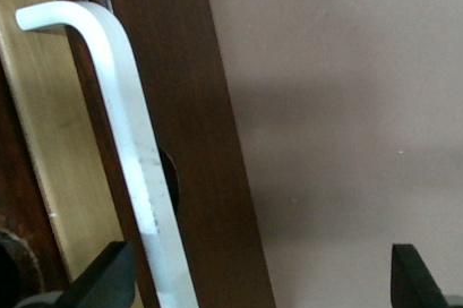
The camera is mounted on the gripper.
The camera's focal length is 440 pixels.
The end effector points straight at the brass plate at pixel 43,154 after shifting 6.9 cm left and 4.7 cm up.
